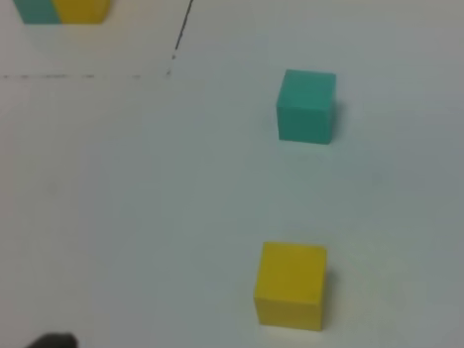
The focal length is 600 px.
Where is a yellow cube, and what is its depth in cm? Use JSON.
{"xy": [290, 287], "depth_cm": 32.0}
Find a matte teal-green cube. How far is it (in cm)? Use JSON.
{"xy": [306, 93], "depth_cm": 41.2}
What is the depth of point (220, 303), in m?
0.357
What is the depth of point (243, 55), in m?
0.500
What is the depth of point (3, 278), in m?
0.380
